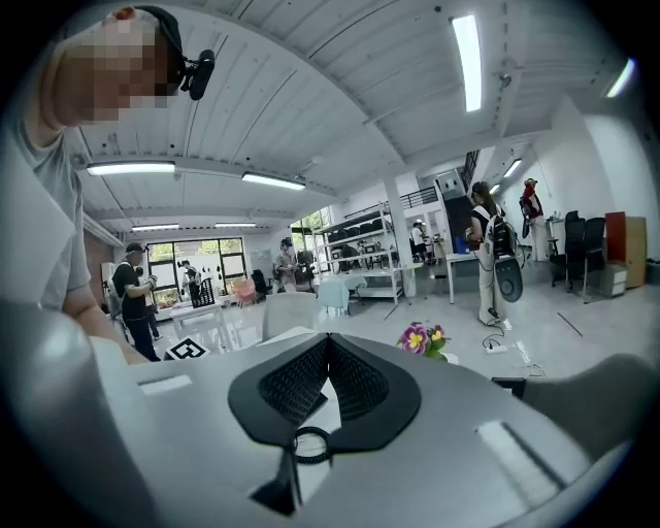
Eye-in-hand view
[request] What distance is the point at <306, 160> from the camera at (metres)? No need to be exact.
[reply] 2.5 metres.
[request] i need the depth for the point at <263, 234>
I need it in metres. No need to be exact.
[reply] 5.3 metres.
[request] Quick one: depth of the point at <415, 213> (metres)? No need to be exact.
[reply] 7.5 metres.
